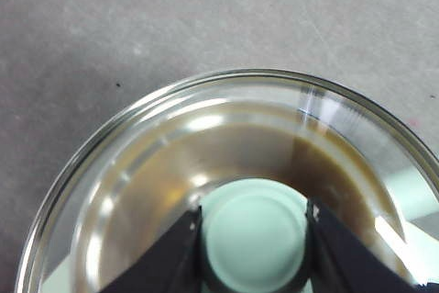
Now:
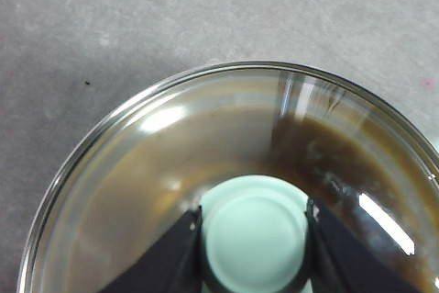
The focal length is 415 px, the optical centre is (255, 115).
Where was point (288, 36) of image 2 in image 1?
[296, 66]
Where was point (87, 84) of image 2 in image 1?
[118, 85]
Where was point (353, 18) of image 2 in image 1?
[355, 59]
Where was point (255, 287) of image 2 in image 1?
moved
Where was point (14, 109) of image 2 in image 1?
[51, 99]
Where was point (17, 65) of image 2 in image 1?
[59, 61]
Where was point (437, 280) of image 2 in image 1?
hidden
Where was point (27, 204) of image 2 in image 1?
[53, 182]
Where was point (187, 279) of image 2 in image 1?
on the gripper
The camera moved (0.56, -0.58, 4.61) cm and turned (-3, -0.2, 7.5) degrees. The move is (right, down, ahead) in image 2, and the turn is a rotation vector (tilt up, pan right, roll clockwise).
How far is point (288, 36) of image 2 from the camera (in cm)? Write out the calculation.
Same point in image 1: (296, 66)
Lens distortion: small
Without the rotation = (296, 66) rotated by (3, 0.2, -7.5) degrees = (290, 39)
Parallax in y = 39 - 36 = 3 px, too small to triangulate
Estimated depth ≈ 35.3 cm
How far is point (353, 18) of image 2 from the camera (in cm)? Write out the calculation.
Same point in image 1: (355, 59)
Lens distortion: small
Without the rotation = (355, 59) rotated by (3, 0.2, -7.5) degrees = (348, 24)
Parallax in y = 24 - 18 = 6 px, too small to triangulate
Estimated depth ≈ 36.1 cm
